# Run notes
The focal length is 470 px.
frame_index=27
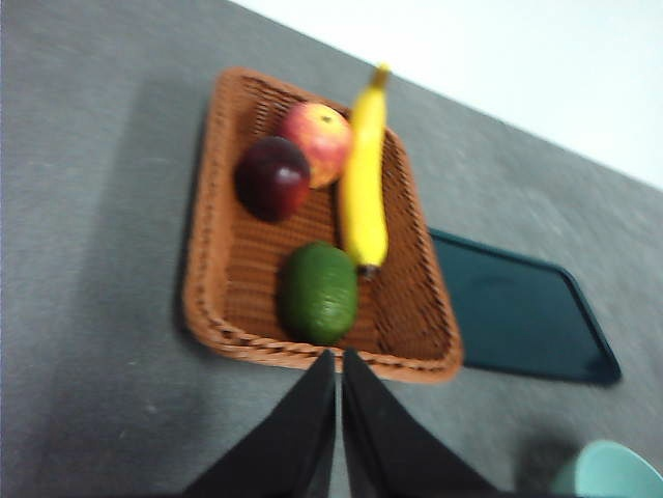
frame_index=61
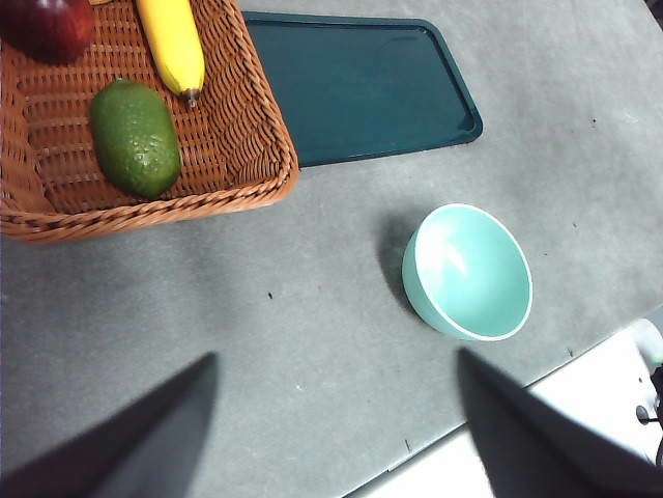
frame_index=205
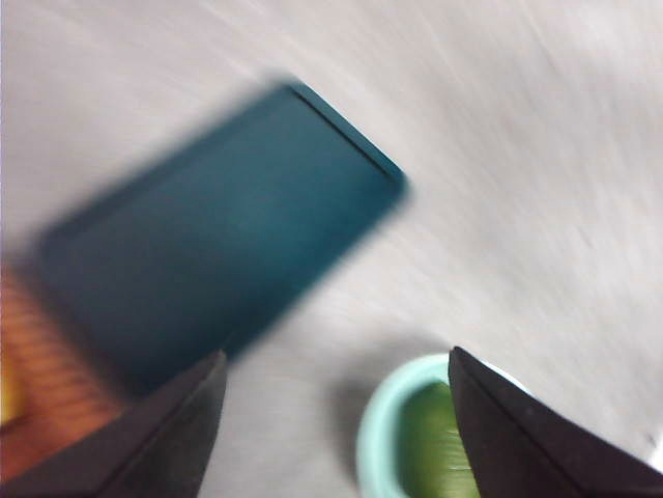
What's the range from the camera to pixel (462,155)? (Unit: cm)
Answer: Approximately 43.6 centimeters.
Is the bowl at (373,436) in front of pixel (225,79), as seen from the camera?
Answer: Yes.
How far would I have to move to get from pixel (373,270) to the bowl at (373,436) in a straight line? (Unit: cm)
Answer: Approximately 12.3 centimeters.
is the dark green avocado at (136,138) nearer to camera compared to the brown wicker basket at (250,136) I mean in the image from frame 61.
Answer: Yes.
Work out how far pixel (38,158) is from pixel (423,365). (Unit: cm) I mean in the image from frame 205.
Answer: Approximately 33.4 centimeters.
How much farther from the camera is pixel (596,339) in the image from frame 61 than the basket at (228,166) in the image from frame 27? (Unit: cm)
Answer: 13.8 centimeters.
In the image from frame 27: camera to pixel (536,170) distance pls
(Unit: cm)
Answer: Approximately 77.5 centimeters.
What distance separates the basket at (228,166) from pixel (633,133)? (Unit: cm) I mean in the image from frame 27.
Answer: Approximately 83.2 centimeters.
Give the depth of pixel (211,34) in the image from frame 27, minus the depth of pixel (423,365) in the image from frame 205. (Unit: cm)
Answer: 23.9 centimeters.
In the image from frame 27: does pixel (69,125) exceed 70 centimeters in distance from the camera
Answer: No.
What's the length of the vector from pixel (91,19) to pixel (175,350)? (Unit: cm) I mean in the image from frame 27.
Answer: Approximately 36.9 centimeters.
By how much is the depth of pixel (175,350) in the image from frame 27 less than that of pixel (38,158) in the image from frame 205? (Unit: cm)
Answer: 6.8 centimeters.
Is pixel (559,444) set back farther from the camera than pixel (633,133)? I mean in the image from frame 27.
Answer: No.
